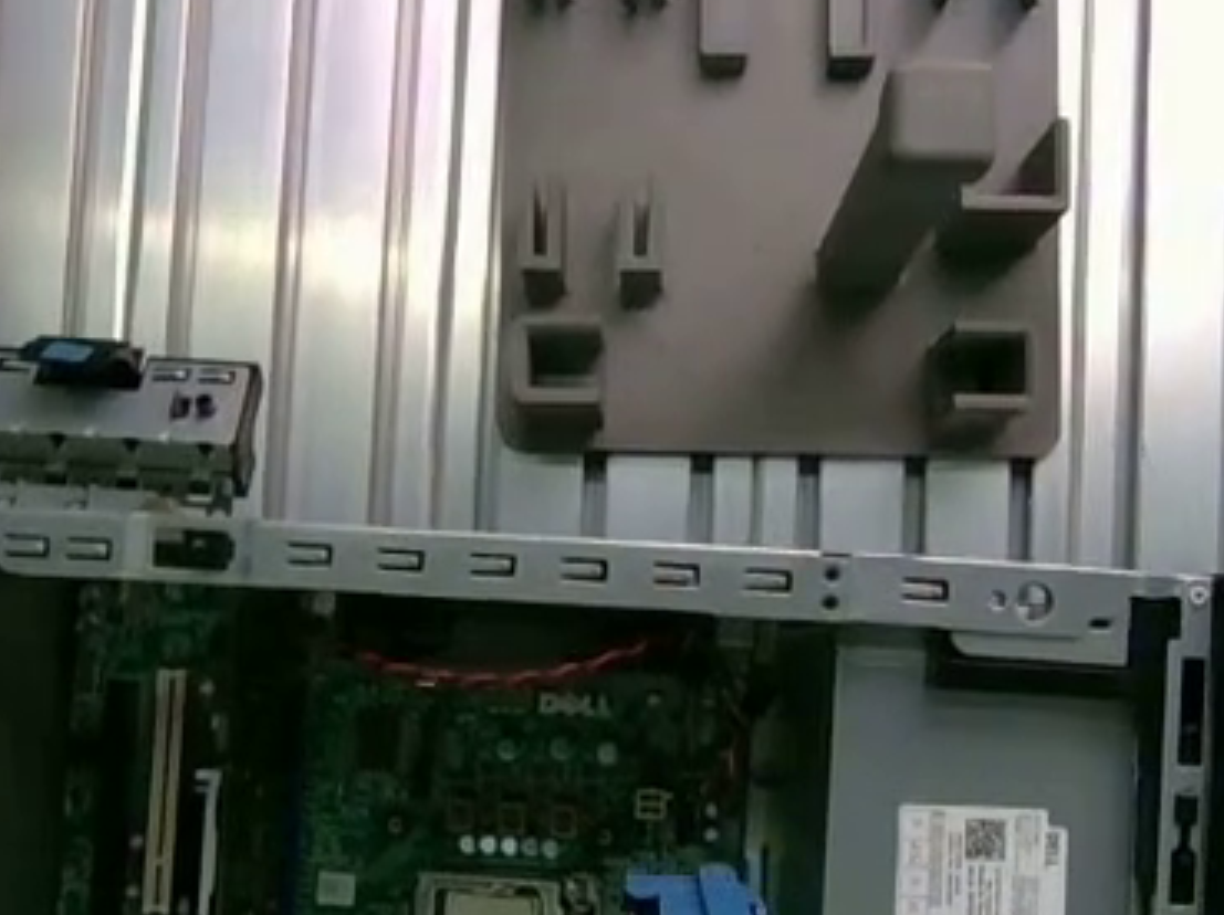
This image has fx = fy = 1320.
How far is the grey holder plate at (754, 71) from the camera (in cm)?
47.0
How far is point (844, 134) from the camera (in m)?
0.483
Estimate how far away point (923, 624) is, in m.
0.314
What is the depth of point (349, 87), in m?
0.493
